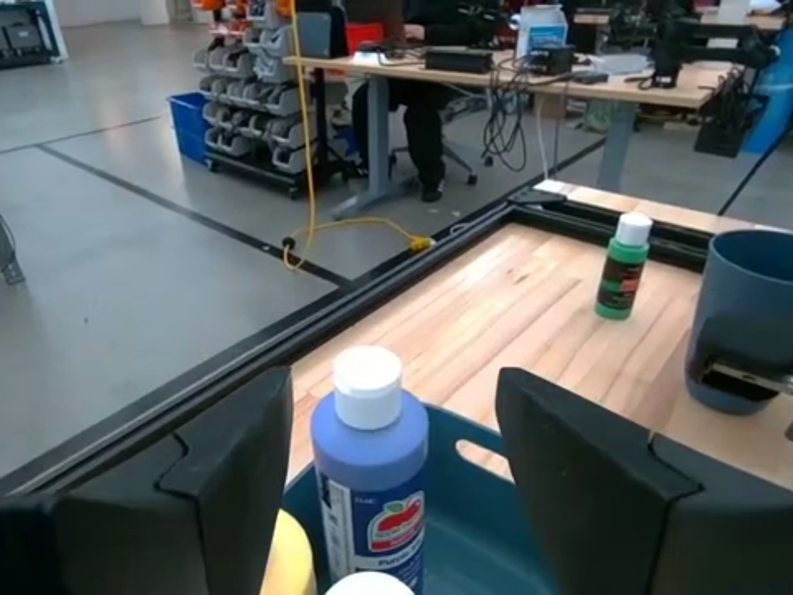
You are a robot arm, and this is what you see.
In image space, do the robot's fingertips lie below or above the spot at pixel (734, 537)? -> above
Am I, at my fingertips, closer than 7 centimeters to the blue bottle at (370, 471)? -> no
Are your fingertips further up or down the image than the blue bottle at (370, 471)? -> up
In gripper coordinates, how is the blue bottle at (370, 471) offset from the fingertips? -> left: 0.2 centimeters; down: 7.6 centimeters; forward: 7.4 centimeters
